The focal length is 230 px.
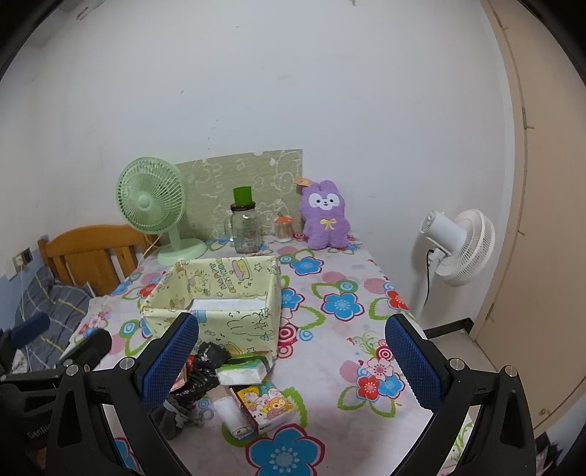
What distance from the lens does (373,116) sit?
0.62 m

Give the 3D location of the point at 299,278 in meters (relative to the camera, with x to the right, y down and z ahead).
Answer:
(0.018, 0.063, 0.510)

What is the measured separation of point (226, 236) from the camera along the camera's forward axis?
778 millimetres

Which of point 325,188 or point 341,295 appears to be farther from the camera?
point 325,188

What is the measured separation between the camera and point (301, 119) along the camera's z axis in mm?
628

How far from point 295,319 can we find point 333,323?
6.7 cm

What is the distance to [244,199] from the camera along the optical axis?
1.962 feet

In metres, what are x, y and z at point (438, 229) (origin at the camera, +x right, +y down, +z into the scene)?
(0.474, -0.068, 0.610)

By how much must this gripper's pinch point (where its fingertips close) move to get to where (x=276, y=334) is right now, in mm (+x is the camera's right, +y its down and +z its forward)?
(-22, 81, 171)

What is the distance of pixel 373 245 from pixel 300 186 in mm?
352

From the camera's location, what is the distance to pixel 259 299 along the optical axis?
0.42m

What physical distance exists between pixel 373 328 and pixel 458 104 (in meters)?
0.94

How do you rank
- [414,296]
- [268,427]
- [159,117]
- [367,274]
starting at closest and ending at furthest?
[268,427]
[367,274]
[159,117]
[414,296]

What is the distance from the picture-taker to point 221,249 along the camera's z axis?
691 mm

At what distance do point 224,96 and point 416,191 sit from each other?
0.76 meters

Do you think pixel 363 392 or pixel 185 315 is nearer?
pixel 185 315

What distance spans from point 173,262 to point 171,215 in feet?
0.51

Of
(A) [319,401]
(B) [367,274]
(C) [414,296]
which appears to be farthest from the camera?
(C) [414,296]

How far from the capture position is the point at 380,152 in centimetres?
67.7

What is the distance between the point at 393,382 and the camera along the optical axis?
245mm

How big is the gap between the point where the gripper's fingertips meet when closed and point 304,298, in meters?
0.32

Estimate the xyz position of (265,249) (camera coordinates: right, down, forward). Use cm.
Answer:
(-7.5, -0.3, 66.6)

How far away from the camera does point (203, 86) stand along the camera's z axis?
554mm

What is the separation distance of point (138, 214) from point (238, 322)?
0.45m

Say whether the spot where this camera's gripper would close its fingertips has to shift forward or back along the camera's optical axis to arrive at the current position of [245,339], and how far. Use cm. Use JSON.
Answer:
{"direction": "forward", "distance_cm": 15.6}

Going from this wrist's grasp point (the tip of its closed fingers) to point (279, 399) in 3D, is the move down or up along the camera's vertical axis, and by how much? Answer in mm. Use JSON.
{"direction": "down", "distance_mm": 135}

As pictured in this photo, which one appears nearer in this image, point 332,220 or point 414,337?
point 414,337
